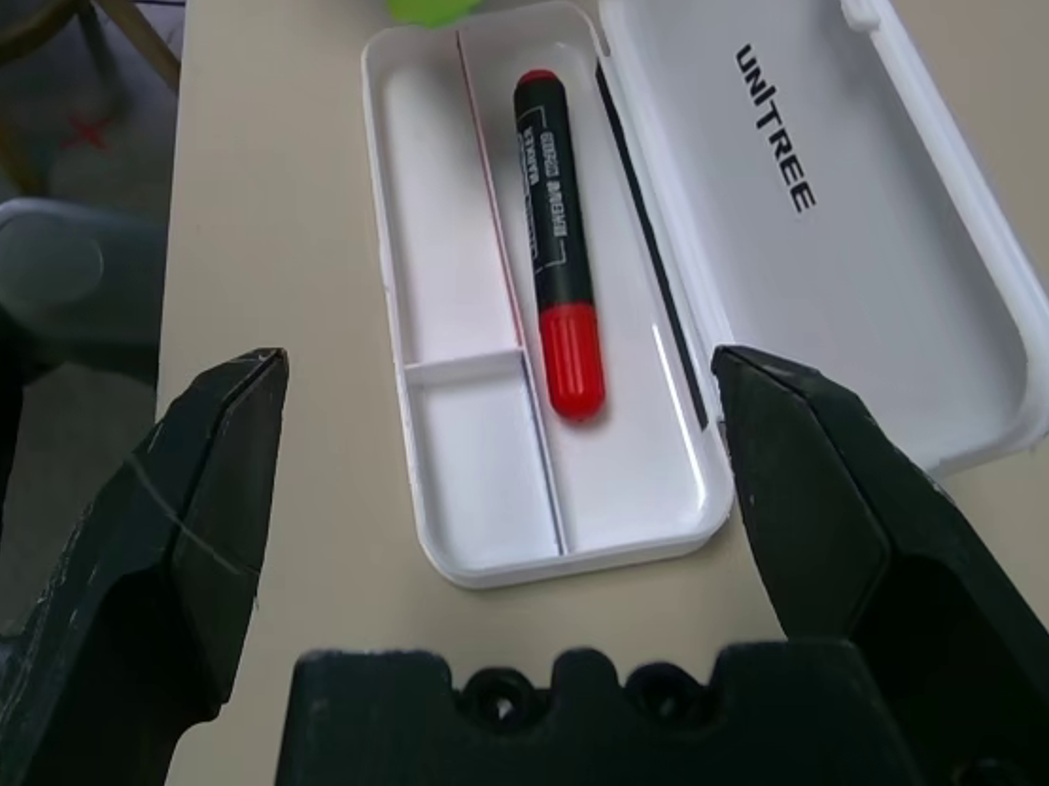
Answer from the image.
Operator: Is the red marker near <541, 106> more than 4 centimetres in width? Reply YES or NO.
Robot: NO
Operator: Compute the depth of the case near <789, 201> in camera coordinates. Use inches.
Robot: 7.5 inches
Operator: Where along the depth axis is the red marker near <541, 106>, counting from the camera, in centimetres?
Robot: 25.4 centimetres
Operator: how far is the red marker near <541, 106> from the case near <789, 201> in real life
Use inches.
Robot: 3.8 inches
